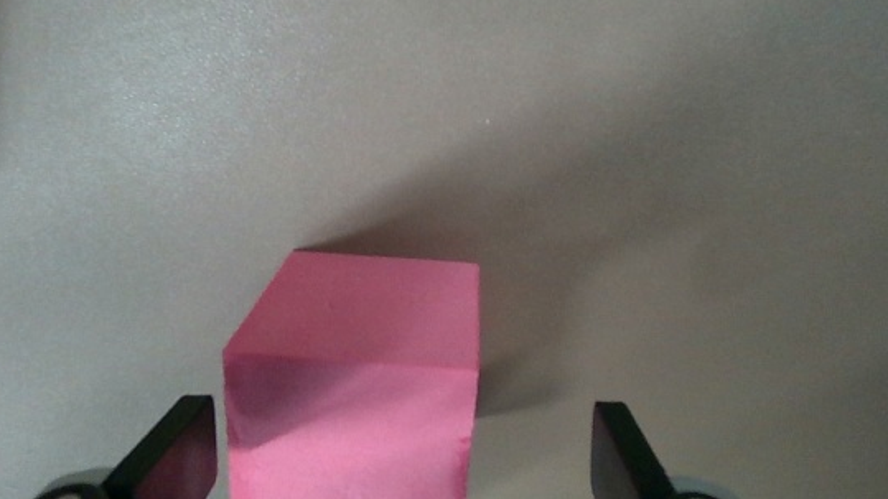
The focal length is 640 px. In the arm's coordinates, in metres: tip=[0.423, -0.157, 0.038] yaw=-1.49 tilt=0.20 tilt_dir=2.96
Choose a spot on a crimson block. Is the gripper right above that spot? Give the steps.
Crimson block: at (355, 407)
Spot straight below the gripper: (405, 432)
Error right in the image ≈ -0.010 m
Error up in the image ≈ 0.016 m
Image right, in the arm's axes = (cos(yaw), sin(yaw)) = (cos(-1.49), sin(-1.49)) = (0.081, -0.997)
Image up, in the arm's axes = (-sin(yaw), cos(yaw)) = (0.997, 0.081)
Move = error right × image right + error up × image up = -0.010 × (0.081, -0.997) + 0.016 × (0.997, 0.081) = (0.015, 0.011) m
Target = tip + move = (0.423, -0.157) + (0.015, 0.011) = (0.438, -0.146) m
Length of the move = √(0.015² + 0.011²) = 0.019 m
Lined up (within 0.02 m)? 0.019 < 0.02, so yes
